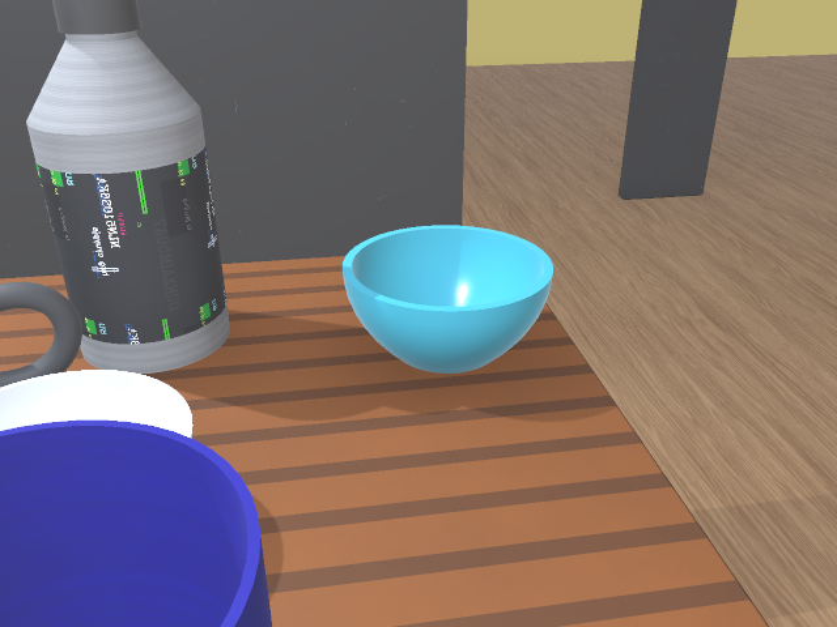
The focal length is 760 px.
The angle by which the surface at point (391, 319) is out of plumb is 9 degrees.
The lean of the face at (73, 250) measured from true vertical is 0 degrees.
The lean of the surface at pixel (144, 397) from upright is 18 degrees.
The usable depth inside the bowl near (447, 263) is 3.6 cm.
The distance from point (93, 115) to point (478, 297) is 18.3 cm.
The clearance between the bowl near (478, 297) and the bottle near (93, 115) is 5.7 cm.
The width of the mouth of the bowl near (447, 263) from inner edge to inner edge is 8.3 cm.
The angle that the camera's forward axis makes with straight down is 62 degrees.
